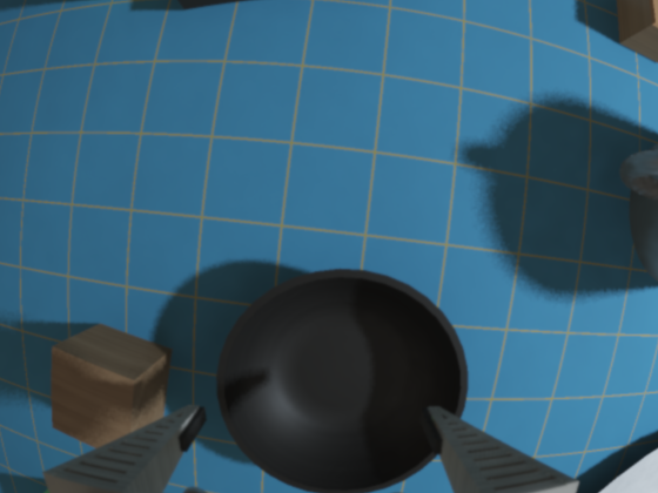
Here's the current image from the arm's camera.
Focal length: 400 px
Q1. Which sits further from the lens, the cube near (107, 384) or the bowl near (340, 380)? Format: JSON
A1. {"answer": "bowl"}

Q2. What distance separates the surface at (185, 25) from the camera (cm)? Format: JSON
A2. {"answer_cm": 16.4}

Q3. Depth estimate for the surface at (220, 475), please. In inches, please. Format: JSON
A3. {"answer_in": 7.0}

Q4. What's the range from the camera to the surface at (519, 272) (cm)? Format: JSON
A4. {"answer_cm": 17.0}

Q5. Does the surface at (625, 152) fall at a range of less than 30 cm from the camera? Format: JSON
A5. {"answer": true}

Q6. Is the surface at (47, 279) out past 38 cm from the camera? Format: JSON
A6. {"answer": false}

